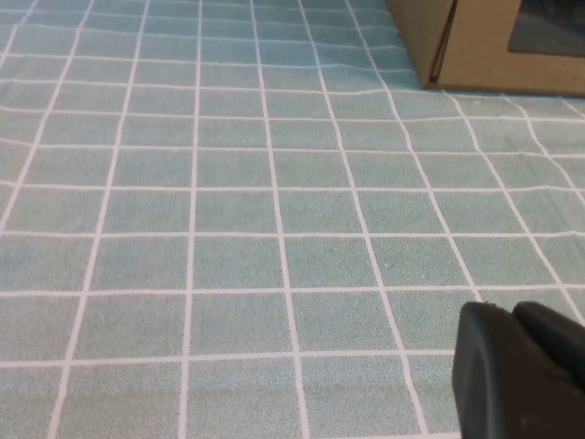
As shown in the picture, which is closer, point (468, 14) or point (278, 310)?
point (278, 310)

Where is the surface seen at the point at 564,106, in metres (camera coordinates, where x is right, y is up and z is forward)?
(0.194, 0.081, 0.410)

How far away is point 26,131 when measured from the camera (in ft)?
1.111

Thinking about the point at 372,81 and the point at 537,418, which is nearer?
the point at 537,418

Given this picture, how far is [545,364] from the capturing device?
0.090 meters

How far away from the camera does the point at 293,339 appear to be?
0.243m

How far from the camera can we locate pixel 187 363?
0.229 meters

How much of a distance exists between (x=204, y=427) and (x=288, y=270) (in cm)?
8.7

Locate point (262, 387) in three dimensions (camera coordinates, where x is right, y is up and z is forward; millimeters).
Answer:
(-12, -66, 224)

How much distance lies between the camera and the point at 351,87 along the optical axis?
40.8 cm

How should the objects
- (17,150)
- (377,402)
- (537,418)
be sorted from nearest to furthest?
(537,418) → (377,402) → (17,150)

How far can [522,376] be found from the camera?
0.087m

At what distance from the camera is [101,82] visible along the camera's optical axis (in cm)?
38.6

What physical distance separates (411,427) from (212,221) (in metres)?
0.139

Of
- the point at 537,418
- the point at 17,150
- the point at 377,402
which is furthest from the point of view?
the point at 17,150

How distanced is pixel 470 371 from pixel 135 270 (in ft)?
0.625

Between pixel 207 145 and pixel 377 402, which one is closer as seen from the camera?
pixel 377 402

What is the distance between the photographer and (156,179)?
315 millimetres

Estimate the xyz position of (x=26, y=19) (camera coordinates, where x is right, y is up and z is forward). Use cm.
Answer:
(-20.6, 15.6, 44.7)

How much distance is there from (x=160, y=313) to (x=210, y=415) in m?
0.054

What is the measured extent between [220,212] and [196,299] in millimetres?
60

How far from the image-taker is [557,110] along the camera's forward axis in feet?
1.325

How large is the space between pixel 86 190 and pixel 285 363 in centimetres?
14.8
